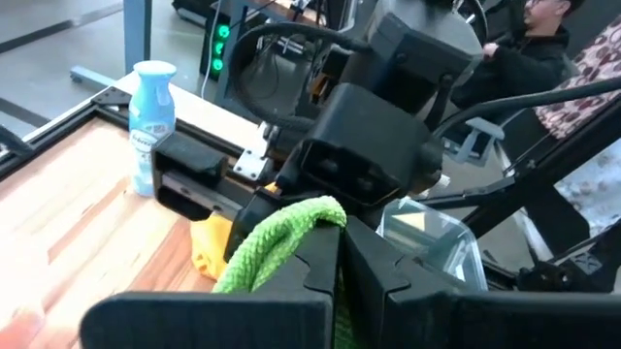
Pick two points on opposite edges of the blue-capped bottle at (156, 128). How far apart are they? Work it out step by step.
Real span ~ 5.9 cm
Edges: (129, 128), (174, 128)
Span in pixels = 174 - 129 = 45 px
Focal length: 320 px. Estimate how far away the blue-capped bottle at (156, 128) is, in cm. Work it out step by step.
Depth = focal length * real span / span in pixels = 320 * 5.9 / 45 = 42.0 cm
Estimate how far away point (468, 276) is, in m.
0.510
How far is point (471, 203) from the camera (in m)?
0.523
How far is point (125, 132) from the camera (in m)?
0.597
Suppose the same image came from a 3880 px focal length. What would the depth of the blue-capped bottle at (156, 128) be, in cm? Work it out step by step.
Depth = focal length * real span / span in pixels = 3880 * 5.9 / 45 = 508.7 cm
